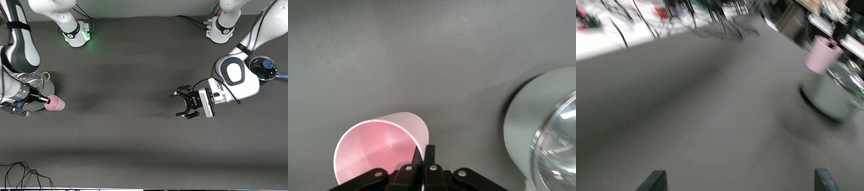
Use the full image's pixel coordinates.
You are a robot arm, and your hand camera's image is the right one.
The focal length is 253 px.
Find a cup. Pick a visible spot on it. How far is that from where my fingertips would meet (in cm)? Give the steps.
Where the fingertips would meet: pixel (741, 185), depth ≈ 16.4 cm
Cup: pixel (823, 54), depth ≈ 64.9 cm
Ahead = object depth - fingertip depth = 64.9 - 16.4 = 48.5 cm
Right of the fingertips ≈ 18.0 cm
Down from the fingertips ≈ -15.6 cm
Distance = √(ahead² + right² + down²) = √(48.5² + 18.0² + (-15.6)²) = 54.0 cm
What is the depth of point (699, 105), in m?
0.615
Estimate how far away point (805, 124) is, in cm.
81.6
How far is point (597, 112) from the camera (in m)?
0.454
